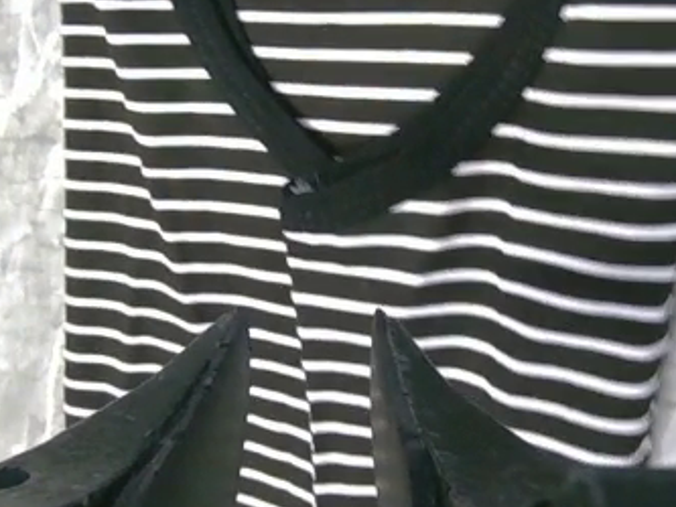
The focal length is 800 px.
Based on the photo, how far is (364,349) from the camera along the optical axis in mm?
221

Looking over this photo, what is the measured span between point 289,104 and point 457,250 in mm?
62

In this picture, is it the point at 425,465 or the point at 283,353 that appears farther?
the point at 283,353

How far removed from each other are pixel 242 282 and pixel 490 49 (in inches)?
3.91

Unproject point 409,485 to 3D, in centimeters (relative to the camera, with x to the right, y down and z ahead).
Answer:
(0.8, 2.5, 8.5)

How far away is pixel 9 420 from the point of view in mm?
299

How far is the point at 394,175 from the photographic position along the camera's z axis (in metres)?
0.206

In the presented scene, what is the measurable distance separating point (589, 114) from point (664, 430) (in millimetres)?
82

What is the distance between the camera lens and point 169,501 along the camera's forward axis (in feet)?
0.296

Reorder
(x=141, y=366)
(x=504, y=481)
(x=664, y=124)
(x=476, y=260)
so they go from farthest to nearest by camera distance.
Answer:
(x=141, y=366), (x=476, y=260), (x=664, y=124), (x=504, y=481)

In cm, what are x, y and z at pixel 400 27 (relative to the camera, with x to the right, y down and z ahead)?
(1.6, -5.8, 20.4)

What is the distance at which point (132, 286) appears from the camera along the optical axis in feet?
0.855

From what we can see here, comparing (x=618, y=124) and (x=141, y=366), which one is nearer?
(x=618, y=124)

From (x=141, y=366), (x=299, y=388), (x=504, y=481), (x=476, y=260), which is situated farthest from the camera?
(x=141, y=366)

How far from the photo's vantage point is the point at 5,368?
0.294m

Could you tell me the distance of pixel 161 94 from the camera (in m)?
0.236

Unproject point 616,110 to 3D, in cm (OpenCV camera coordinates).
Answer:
(6.4, -3.3, 18.4)

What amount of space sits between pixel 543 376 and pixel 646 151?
0.063m

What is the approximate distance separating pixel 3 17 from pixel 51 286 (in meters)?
0.092

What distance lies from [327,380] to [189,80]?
9.5 cm

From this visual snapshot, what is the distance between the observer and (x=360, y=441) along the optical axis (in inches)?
9.02

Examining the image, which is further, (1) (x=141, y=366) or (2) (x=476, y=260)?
(1) (x=141, y=366)

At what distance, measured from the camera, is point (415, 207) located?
0.686 ft
